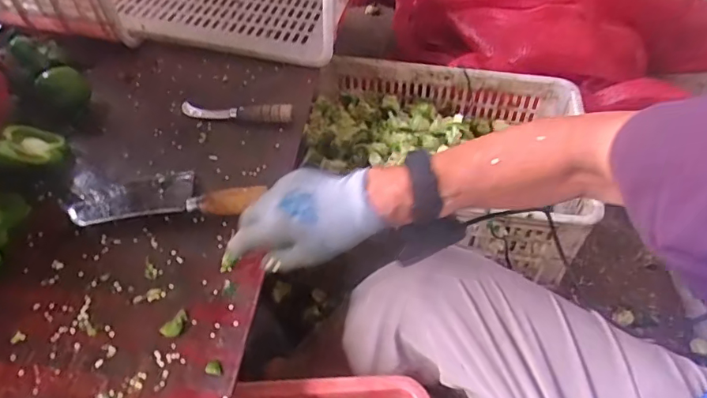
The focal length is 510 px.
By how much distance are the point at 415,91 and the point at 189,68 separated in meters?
0.421

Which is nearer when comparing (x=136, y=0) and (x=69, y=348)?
(x=69, y=348)

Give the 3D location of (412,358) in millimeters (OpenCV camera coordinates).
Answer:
(70, 188, 593)

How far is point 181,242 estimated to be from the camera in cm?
62.9

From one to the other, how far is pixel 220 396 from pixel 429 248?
250 millimetres

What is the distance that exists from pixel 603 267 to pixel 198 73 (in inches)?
34.31

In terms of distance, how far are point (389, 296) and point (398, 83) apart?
1.784 feet

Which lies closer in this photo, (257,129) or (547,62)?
(257,129)

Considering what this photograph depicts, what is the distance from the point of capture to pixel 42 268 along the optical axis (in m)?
0.604

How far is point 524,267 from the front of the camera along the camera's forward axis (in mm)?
852

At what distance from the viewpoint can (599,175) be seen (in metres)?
0.453

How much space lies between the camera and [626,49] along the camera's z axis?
1.210 metres

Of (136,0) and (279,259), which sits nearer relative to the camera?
(279,259)

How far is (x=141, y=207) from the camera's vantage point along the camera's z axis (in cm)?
65.8

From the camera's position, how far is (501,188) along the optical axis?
45.9 cm

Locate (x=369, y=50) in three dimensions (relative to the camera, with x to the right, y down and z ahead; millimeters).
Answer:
(48, -441, 1504)

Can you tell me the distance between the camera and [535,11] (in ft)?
4.282

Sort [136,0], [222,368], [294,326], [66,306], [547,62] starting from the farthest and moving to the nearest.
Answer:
[547,62] → [136,0] → [294,326] → [66,306] → [222,368]

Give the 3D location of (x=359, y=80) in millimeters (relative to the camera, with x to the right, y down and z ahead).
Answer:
(13, -238, 1012)

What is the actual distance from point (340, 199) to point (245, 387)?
0.846ft

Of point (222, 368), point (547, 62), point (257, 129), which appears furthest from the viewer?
point (547, 62)

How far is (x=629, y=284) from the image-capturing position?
1007 mm

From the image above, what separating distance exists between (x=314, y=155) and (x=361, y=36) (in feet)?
2.299
